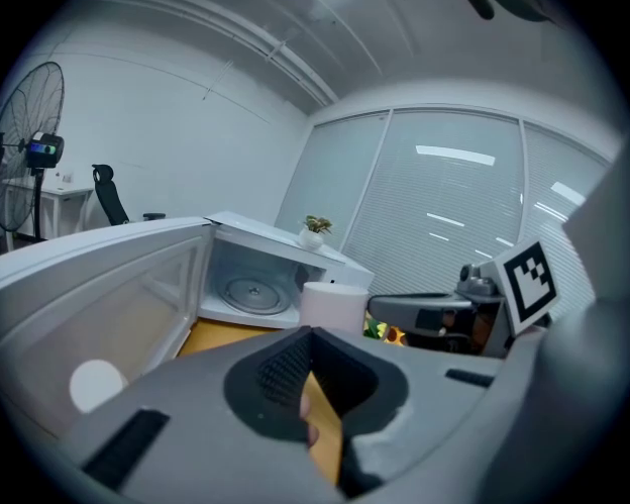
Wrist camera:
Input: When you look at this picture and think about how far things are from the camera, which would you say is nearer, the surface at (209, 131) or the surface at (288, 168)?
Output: surface at (209, 131)
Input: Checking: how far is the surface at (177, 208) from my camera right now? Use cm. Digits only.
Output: 129
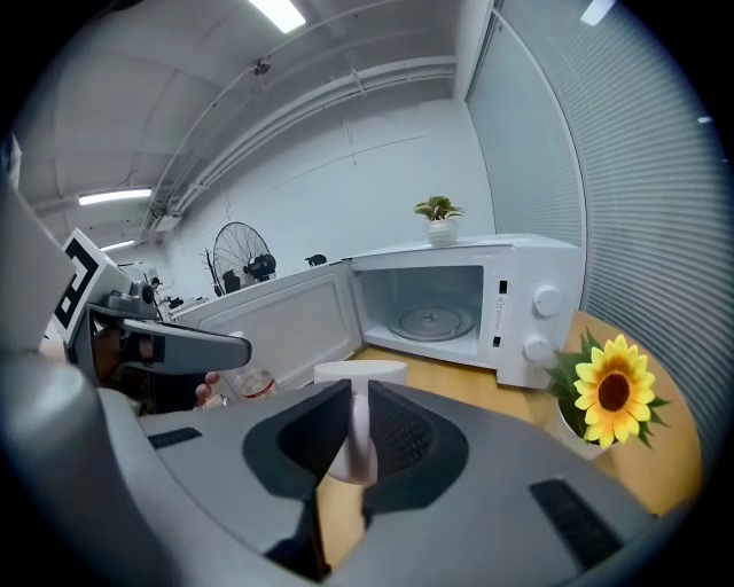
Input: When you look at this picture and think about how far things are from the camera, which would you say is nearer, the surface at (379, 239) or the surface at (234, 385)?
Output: surface at (234, 385)
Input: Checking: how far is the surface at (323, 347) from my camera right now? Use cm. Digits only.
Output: 39
